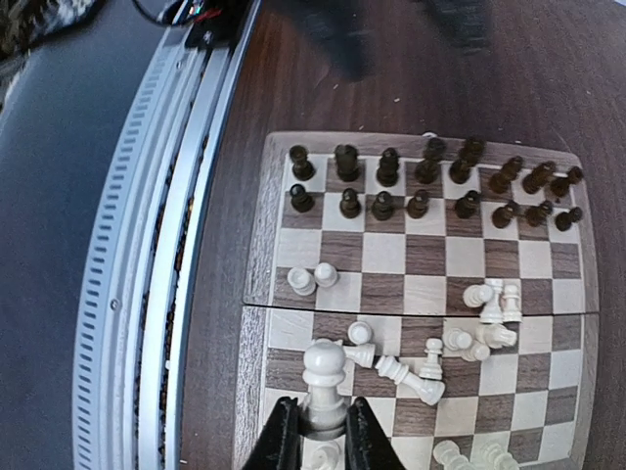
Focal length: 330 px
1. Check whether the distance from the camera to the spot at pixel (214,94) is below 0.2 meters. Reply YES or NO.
NO.
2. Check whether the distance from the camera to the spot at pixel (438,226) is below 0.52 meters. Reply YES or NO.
YES.
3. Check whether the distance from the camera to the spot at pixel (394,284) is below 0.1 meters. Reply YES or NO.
NO.
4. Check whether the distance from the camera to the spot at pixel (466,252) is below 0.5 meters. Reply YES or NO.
YES.
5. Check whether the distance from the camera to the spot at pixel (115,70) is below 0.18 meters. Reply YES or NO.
NO.
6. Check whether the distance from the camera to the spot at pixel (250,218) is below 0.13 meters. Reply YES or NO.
NO.
